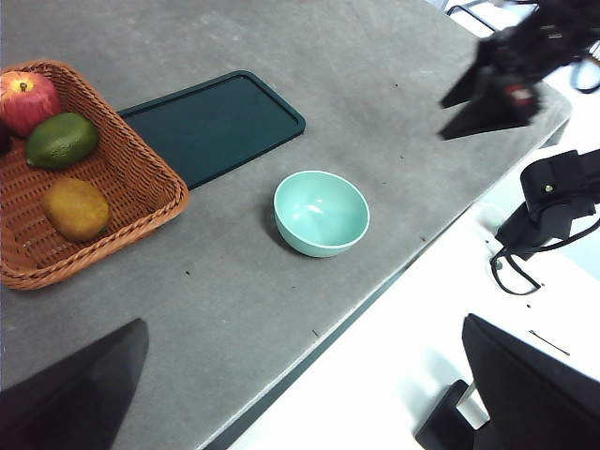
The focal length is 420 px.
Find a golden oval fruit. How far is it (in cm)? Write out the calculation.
Position in the image: (76, 209)
Opposite edges: (53, 183), (99, 233)
Size in pixels = √((99 - 53)² + (233 - 183)²) = 68 px
Physical size ≈ 6.8 cm
Distance from the camera = focal length × physical size / size in pixels = 420 × 6.8 / 68 = 42.0 cm
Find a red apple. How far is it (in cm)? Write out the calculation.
Position in the image: (27, 98)
Opposite edges: (31, 72), (31, 131)
Size in pixels = 131 - 72 = 59 px
Physical size ≈ 6.9 cm
Distance from the camera = focal length × physical size / size in pixels = 420 × 6.9 / 59 = 49.1 cm
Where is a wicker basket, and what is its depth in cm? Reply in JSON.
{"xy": [142, 179], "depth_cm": 49.4}
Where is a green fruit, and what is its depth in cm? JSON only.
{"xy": [61, 140], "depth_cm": 47.7}
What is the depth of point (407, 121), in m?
0.750
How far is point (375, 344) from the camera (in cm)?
48.0
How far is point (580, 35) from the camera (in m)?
0.385
